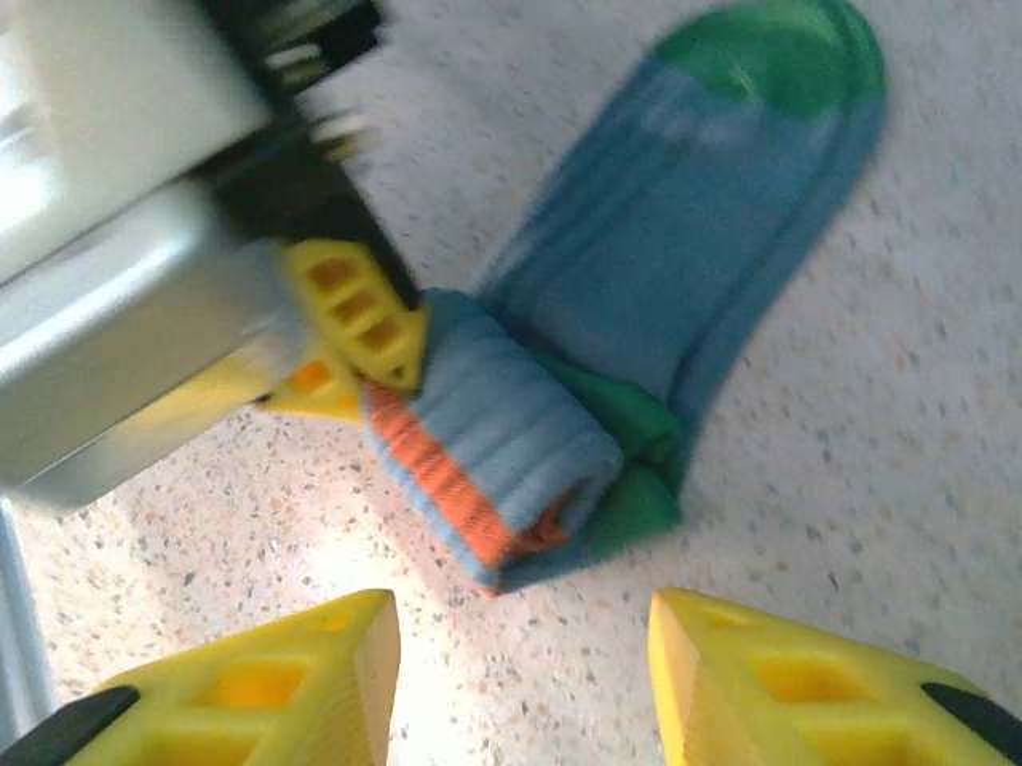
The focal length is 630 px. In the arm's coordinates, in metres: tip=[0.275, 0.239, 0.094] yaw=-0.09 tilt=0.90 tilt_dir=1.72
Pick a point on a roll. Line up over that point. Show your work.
Roll: at (495, 449)
Going straight down, the gripper lands at: (611, 636)
Error right in the picture ≈ -0.019 m
Error up in the picture ≈ 0.041 m
Picture right, in the arm's axes = (cos(yaw), sin(yaw)) = (cos(-0.09), sin(-0.09)) = (0.996, -0.090)
Picture up, in the arm's axes = (-sin(yaw), cos(yaw)) = (0.090, 0.996)
Move = error right × picture right + error up × picture up = -0.019 × (0.996, -0.090) + 0.041 × (0.090, 0.996) = (-0.015, 0.043) m
New position = tip + move = (0.275, 0.239) + (-0.015, 0.043) = (0.260, 0.282) m
Distance to move = √((-0.015)² + 0.043²) = 0.046 m
Lined up before the move (within 0.02 m)? 0.046 ≥ 0.02, so no
